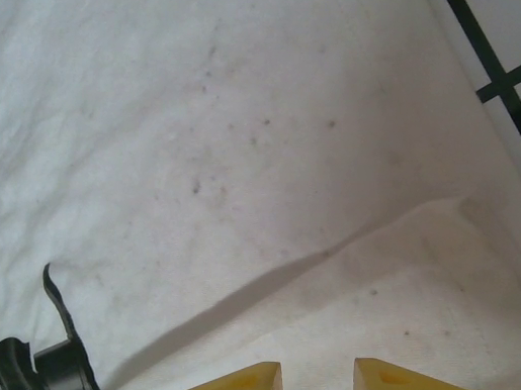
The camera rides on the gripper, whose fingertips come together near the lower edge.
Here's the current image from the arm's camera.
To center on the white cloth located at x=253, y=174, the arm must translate left.
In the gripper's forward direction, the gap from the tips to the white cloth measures 70mm.
